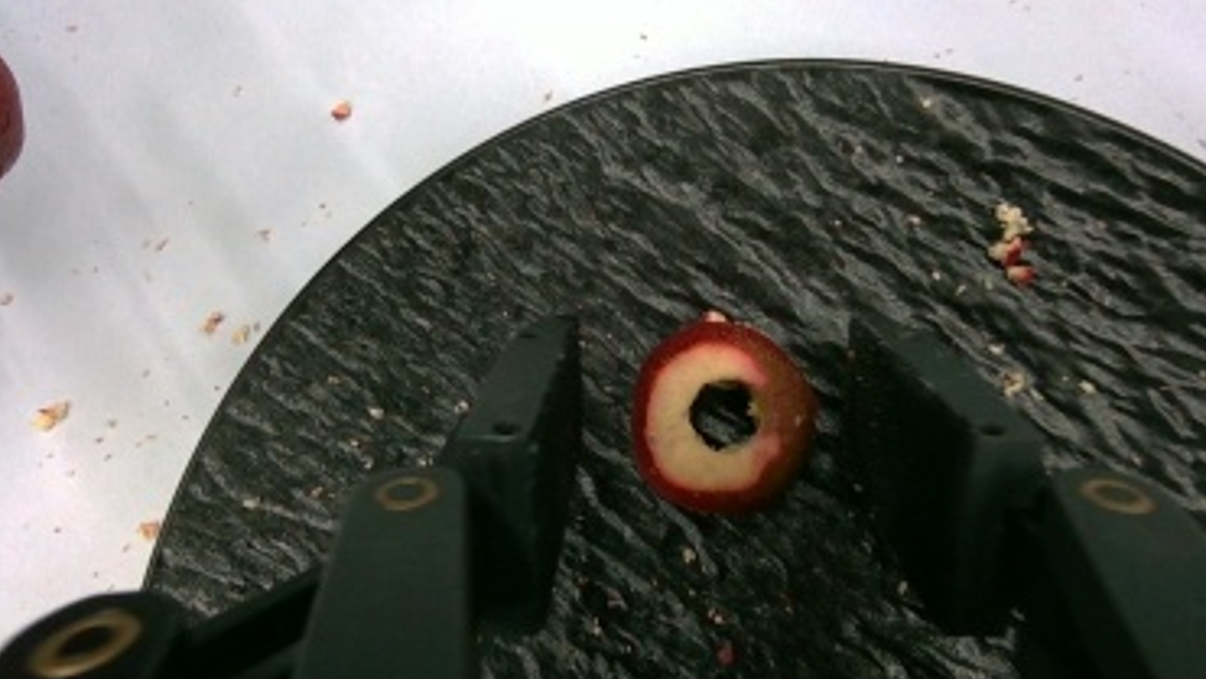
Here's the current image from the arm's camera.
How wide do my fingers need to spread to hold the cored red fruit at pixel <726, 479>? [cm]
Probably around 2.6 cm.
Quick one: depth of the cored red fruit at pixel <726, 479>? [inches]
It's 4.0 in away.
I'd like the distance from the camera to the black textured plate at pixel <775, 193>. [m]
The depth is 0.119 m.
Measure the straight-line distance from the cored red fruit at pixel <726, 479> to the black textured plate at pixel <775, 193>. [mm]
48 mm or so.
